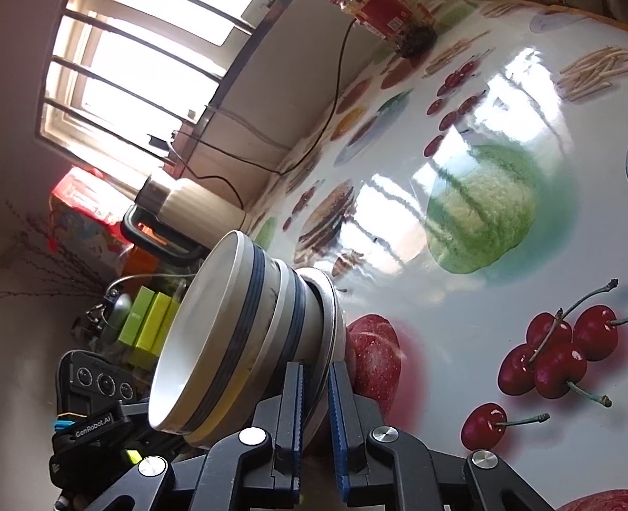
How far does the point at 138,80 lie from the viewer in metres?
0.64

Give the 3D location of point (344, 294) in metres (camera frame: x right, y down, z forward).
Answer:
(0.021, 0.026, 0.220)

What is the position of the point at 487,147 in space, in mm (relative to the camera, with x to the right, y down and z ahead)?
(102, -65, 164)

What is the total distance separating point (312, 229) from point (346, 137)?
15.6 centimetres

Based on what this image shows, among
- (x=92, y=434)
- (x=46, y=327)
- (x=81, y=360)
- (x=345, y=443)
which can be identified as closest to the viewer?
(x=345, y=443)

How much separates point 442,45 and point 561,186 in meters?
0.29

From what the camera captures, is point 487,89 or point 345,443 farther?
point 487,89

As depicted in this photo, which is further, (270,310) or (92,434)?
(92,434)

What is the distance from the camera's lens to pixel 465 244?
5.82 inches

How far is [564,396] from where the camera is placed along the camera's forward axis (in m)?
0.07

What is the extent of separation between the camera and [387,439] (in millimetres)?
71

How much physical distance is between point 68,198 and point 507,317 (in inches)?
37.78

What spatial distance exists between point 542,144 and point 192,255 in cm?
58.3

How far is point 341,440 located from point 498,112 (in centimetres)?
20.1

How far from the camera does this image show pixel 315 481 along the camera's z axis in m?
0.14

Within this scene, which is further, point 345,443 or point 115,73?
point 115,73

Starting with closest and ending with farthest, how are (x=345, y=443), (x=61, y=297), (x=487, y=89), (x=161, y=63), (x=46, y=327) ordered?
(x=345, y=443), (x=487, y=89), (x=161, y=63), (x=46, y=327), (x=61, y=297)

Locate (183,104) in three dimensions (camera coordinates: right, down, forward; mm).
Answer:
(-313, -377, 687)

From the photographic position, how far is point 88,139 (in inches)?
32.22

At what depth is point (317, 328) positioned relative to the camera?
0.14m

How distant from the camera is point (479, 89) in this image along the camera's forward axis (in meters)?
0.20

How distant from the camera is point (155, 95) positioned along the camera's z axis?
66.2cm

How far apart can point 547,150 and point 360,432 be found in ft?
0.49
